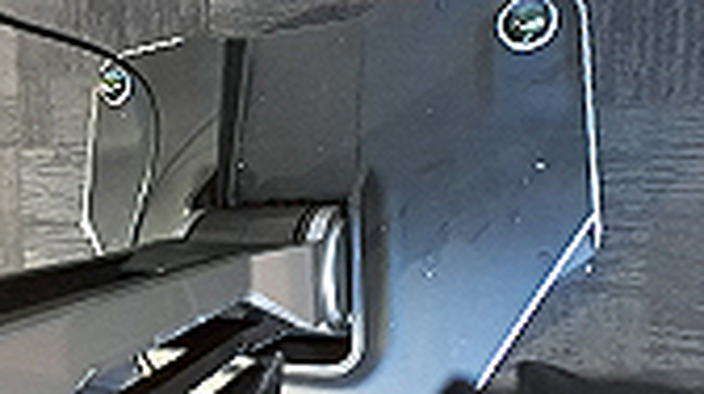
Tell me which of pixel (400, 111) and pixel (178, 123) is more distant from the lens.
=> Pixel (178, 123) is the more distant one.
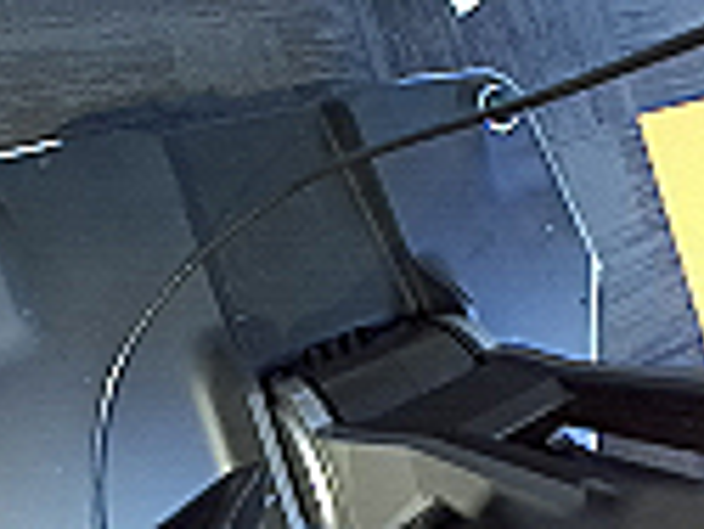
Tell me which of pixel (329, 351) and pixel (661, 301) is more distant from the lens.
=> Pixel (661, 301) is the more distant one.
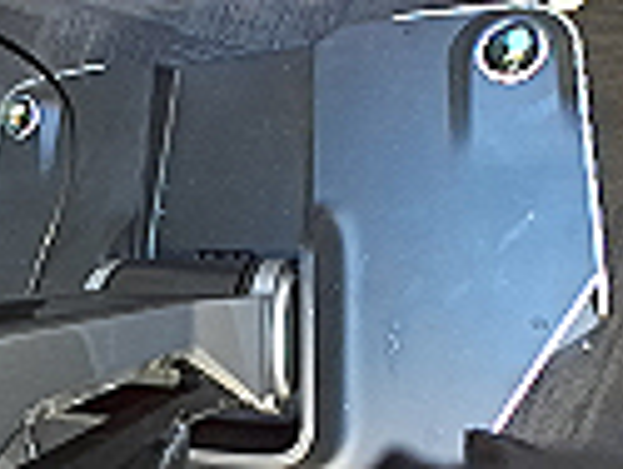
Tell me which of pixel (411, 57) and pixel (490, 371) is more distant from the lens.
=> Pixel (411, 57) is the more distant one.
